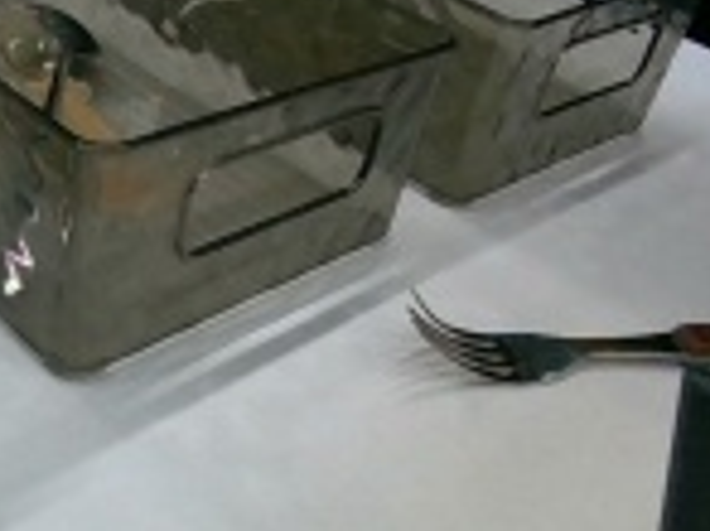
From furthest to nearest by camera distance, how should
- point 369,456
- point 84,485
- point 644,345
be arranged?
point 644,345
point 369,456
point 84,485

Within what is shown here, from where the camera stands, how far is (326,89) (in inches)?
11.88

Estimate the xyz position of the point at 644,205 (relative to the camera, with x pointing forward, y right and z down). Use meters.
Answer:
(0.459, 0.118, -0.024)

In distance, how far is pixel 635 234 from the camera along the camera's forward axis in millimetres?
437

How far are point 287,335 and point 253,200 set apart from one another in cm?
7.4

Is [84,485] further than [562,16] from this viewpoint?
No

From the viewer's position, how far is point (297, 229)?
335 mm

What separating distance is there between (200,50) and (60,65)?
0.06 metres

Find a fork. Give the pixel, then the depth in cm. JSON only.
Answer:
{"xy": [649, 345], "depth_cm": 36.4}

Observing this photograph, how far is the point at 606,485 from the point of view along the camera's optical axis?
12.22 inches

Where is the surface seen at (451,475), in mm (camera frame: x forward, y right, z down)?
(298, 26, 59)

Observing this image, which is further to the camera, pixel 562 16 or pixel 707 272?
pixel 707 272

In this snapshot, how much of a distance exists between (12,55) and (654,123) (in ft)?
0.99

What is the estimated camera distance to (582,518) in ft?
0.97

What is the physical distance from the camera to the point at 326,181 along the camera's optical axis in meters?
0.41

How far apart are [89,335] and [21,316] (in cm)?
2.4

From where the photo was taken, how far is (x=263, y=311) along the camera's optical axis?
337 millimetres

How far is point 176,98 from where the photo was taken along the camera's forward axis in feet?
1.43
